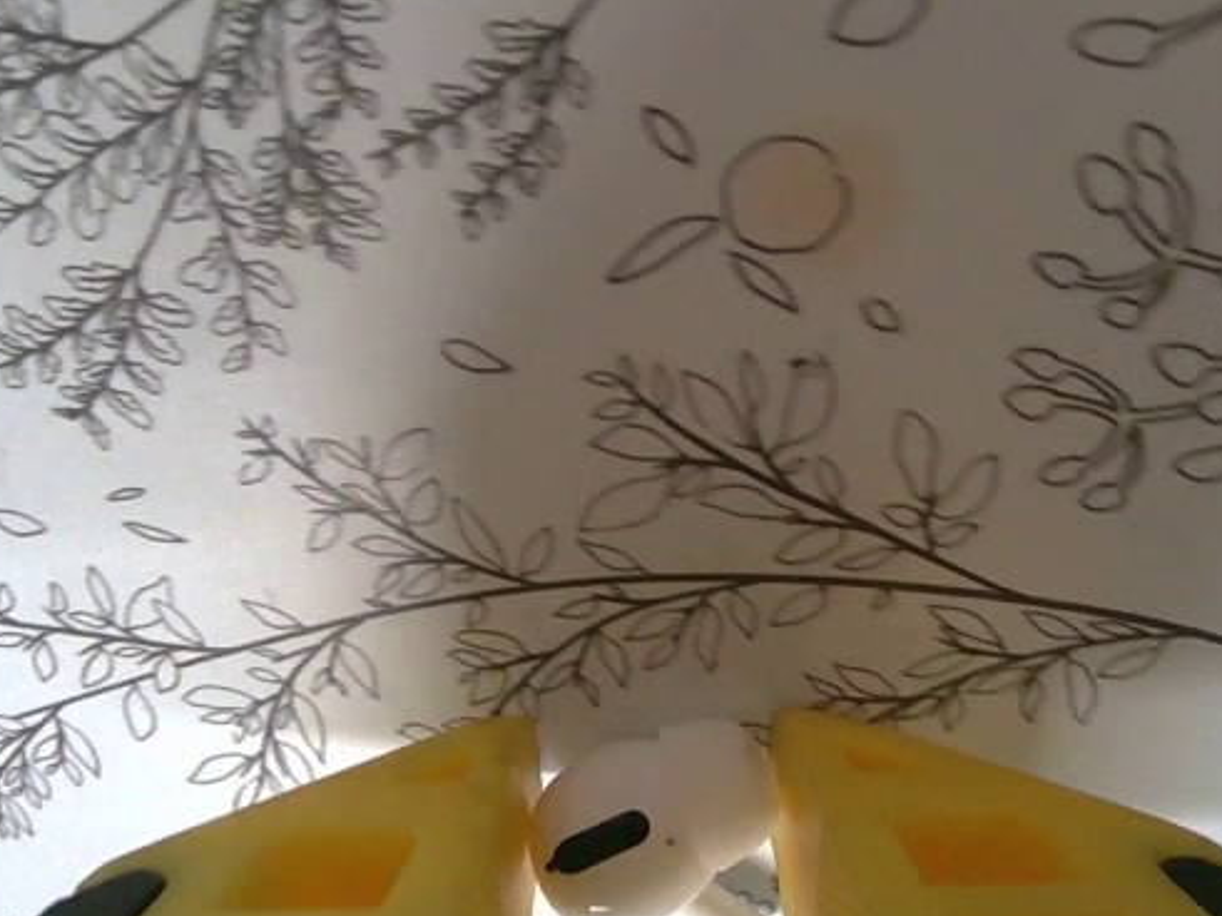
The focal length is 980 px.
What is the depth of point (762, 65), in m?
0.067
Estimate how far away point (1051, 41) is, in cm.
6.5
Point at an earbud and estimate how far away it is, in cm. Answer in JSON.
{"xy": [643, 822], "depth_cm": 8.2}
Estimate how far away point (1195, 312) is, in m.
0.071
